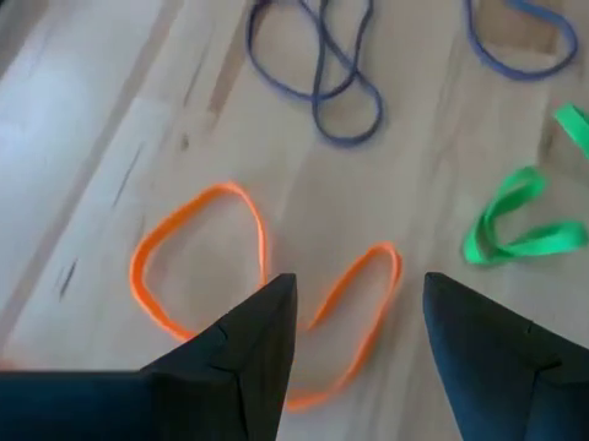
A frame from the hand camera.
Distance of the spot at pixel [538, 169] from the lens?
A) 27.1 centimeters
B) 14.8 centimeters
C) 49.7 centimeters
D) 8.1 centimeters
B
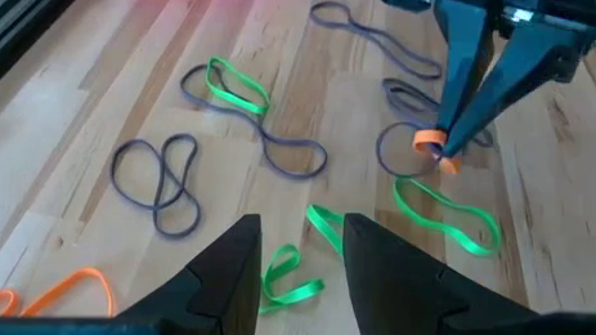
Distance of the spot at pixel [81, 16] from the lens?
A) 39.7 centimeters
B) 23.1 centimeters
A
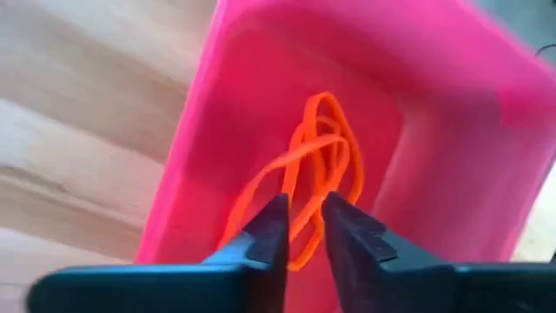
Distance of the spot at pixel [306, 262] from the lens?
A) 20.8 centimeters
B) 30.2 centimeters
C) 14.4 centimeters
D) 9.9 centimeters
C
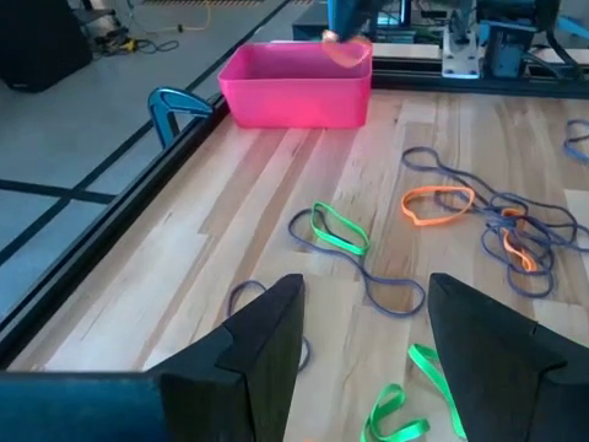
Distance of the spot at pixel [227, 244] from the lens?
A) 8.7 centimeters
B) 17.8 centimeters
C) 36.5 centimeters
C
